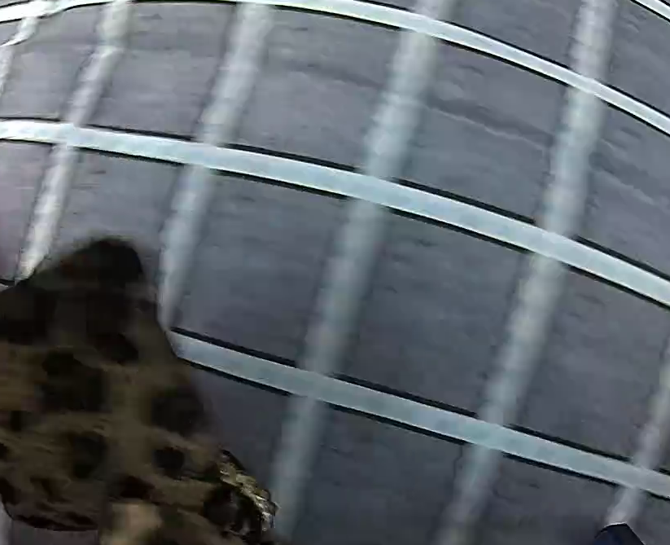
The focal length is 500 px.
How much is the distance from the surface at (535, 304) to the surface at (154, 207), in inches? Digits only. 3.2
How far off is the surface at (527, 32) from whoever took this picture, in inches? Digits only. 3.9
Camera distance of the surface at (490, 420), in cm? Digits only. 9.3
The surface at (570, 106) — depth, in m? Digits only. 0.097
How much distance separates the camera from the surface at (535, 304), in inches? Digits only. 3.7
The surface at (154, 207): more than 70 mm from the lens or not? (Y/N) Y
